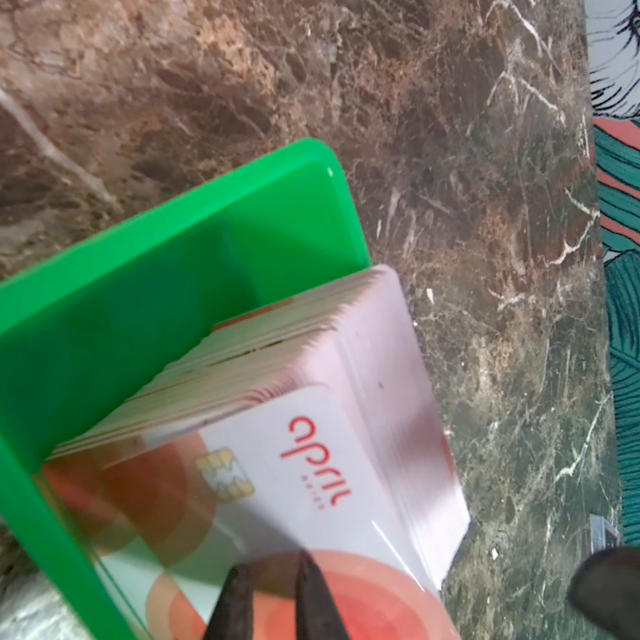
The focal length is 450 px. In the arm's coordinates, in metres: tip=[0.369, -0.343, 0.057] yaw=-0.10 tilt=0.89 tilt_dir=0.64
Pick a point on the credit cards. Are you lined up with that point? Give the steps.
Credit cards: pixel (267, 494)
Going straight down, the gripper lands at: (269, 587)
Error right in the image ≈ -0.011 m
Error up in the image ≈ 0.023 m
Image right, in the arm's axes = (cos(yaw), sin(yaw)) = (cos(-0.10), sin(-0.10)) = (0.995, -0.100)
Image up, in the arm's axes = (-sin(yaw), cos(yaw)) = (0.100, 0.995)
Move = error right · image right + error up · image up = -0.011 · (0.995, -0.100) + 0.023 · (0.100, 0.995) = (-0.009, 0.024) m
New position = tip + move = (0.369, -0.343) + (-0.009, 0.024) = (0.360, -0.319) m
Distance to move = √((-0.009)² + 0.024²) = 0.026 m
Lined up (within 0.02 m)? 0.026 ≥ 0.02, so no
